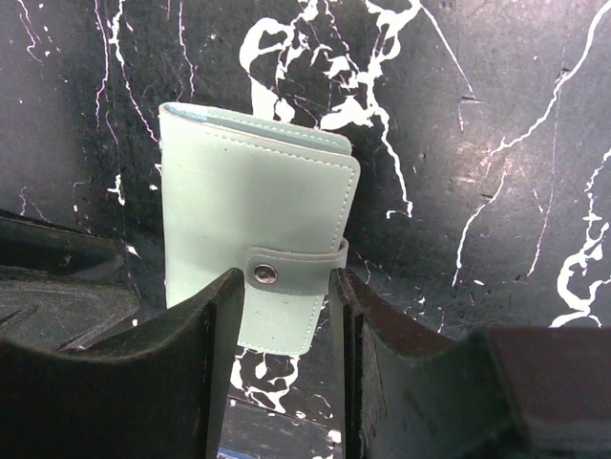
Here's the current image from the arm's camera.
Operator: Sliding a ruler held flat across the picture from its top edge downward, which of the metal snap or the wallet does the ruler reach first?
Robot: The wallet
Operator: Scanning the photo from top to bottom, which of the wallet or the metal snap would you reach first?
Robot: The wallet
